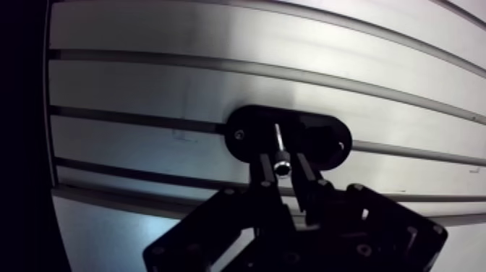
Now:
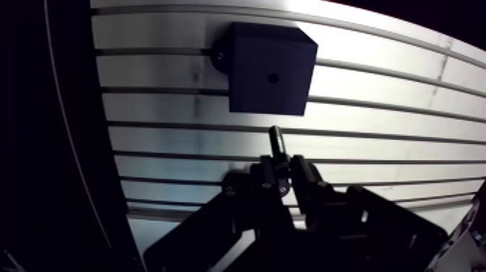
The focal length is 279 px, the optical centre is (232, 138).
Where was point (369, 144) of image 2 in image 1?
[457, 77]
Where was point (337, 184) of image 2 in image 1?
[417, 154]
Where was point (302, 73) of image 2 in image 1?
out of view
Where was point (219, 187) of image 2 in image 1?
[220, 139]
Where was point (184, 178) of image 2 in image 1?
[155, 110]
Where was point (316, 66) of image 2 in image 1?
out of view
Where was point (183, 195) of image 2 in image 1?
[150, 155]
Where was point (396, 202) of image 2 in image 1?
[479, 200]
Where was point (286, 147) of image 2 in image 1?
[346, 56]
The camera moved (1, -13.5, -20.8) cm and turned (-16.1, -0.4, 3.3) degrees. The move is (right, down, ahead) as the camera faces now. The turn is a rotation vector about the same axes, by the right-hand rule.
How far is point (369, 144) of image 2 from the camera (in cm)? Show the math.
In image 1: (457, 77)
Lens distortion: too large to triangulate
Depth by eye ~ 38.3 cm
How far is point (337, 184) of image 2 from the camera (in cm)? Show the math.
In image 1: (417, 154)
Lens distortion: too large to triangulate
Depth by eye ~ 43.1 cm
